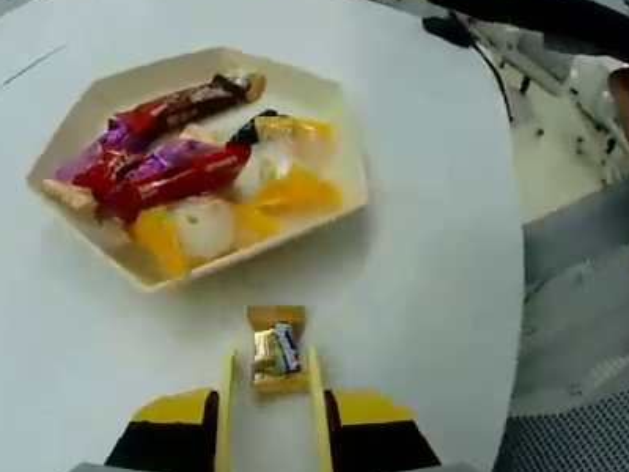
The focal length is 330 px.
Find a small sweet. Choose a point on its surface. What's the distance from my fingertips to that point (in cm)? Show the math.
Where the fingertips would meet: at (260, 378), depth ≈ 12.4 cm
Small sweet: at (279, 324), depth ≈ 14.8 cm
Forward = object depth - fingertip depth = 14.8 - 12.4 = 2.4 cm
Right of the fingertips ≈ 0.8 cm
Down from the fingertips ≈ -1.7 cm
Straight-line distance = √(forward² + right² + down²) = √(2.4² + 0.8² + (-1.7)²) = 3.0 cm
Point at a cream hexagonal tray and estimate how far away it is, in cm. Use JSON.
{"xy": [299, 93], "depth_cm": 23.8}
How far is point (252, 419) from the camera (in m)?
0.14
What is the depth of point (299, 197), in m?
0.18
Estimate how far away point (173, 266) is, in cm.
13.5
